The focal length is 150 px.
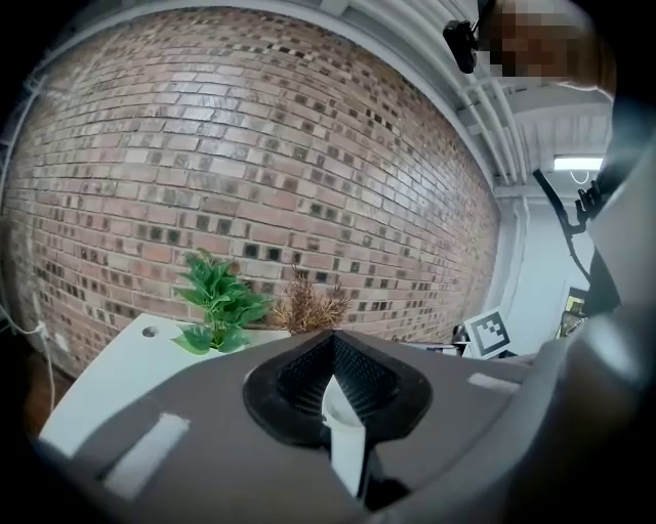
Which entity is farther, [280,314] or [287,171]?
[287,171]

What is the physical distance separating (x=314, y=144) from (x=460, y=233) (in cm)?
127.1

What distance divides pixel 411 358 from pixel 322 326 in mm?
323

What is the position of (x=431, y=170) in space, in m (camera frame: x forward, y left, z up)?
(0.766, -0.623, 0.547)

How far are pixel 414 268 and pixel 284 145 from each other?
0.86 meters

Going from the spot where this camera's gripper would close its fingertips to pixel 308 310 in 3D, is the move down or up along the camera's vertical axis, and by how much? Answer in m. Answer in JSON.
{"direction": "down", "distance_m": 0.072}

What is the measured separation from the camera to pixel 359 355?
7.8 centimetres

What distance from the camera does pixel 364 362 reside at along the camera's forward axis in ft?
0.24

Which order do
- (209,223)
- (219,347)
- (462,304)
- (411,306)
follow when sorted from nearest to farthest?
(219,347) → (209,223) → (411,306) → (462,304)

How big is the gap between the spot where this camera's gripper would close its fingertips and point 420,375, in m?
0.07

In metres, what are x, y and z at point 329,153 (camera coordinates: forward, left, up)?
(0.514, -0.003, 0.402)

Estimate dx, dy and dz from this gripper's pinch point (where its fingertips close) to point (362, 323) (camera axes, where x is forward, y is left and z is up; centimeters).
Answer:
(61.0, -15.7, -26.4)

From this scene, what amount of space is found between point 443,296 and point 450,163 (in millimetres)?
1026

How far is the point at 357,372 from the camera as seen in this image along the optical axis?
3.07 inches

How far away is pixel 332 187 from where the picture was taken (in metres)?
0.55

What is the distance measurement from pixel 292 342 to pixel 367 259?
0.61 metres

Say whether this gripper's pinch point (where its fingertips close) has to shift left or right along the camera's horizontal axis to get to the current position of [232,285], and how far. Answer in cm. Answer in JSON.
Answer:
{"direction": "left", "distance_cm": 21.1}

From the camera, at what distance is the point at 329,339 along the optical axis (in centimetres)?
10.0

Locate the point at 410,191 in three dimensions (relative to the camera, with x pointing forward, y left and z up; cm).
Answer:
(71.1, -42.4, 35.3)

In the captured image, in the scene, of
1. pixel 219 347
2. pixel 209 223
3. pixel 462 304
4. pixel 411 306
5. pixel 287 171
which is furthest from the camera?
pixel 462 304

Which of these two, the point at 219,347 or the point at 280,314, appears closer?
the point at 219,347

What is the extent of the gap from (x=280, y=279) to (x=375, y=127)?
78.9cm

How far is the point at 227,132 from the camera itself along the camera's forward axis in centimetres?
36.2

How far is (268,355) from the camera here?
7.3cm

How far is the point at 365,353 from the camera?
0.247ft

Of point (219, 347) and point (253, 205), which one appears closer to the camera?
point (219, 347)

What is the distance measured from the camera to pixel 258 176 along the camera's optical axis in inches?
17.22
